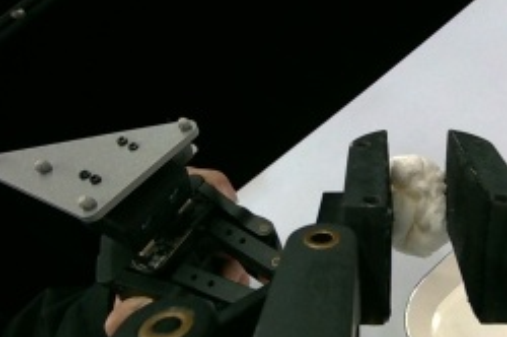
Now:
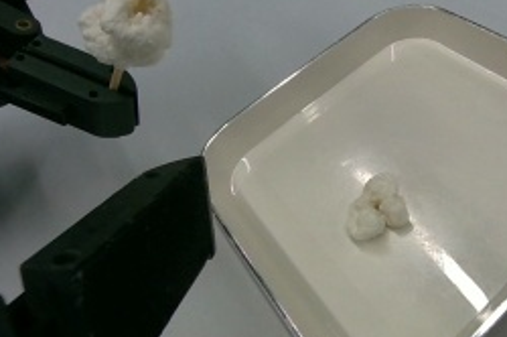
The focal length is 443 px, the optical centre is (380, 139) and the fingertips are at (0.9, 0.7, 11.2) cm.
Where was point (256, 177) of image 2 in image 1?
[448, 322]
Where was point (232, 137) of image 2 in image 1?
[428, 290]
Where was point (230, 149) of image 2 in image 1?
[428, 300]
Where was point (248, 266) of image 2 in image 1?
out of view
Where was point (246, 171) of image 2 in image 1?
[439, 318]
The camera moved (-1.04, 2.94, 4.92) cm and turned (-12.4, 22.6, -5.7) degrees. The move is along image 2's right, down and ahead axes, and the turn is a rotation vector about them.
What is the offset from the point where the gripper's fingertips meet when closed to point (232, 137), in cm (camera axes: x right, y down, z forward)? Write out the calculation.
Same point in image 1: (428, 290)
Lens distortion: small
With the camera's turn undone = (428, 290) rotated by (12.4, -22.6, 5.7) degrees = (240, 187)
Parallax in y = 187 - 137 = 50 px
Pixels from centre = 187 - 139 = 48 px
Depth = (focal length * move down - pixels from centre * move ahead) / parallax = (443 * 2.94 - 48 * 4.92) / 50 = (1302.42 - 236.16) / 50 = 1066.26 / 50 = 21.3 cm
Right of the camera = (x - centre x) * depth / focal length = (232 - 380) * 21.3 / 443 = -7.1 cm
Down from the camera = (y - centre y) * depth / focal length = (137 - 139) * 21.3 / 443 = -0.1 cm
From the fingertips = (right, down, depth) - fingertips = (-7.1, -0.1, 21.3) - (0.9, 0.7, 11.2) = (-8.0, -0.8, 10.1) cm
Would closing now pinch that exact spot? no
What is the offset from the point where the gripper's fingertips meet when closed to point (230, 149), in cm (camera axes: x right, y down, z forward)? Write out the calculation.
Same point in image 1: (428, 300)
Lens distortion: small
With the camera's turn undone = (428, 300) rotated by (12.4, -22.6, 5.7) degrees = (240, 196)
Parallax in y = 196 - 149 = 47 px
Pixels from centre = 196 - 139 = 57 px
Depth = (focal length * move down - pixels from centre * move ahead) / parallax = (443 * 2.94 - 57 * 4.92) / 47 = (1302.42 - 280.44) / 47 = 1021.98 / 47 = 21.7 cm
Right of the camera = (x - centre x) * depth / focal length = (230 - 380) * 21.7 / 443 = -7.3 cm
Down from the camera = (y - centre y) * depth / focal length = (149 - 139) * 21.7 / 443 = 0.5 cm
From the fingertips = (right, down, depth) - fingertips = (-7.3, 0.5, 21.7) - (0.9, 0.7, 11.2) = (-8.2, -0.2, 10.5) cm
Would closing now pinch that exact spot? no
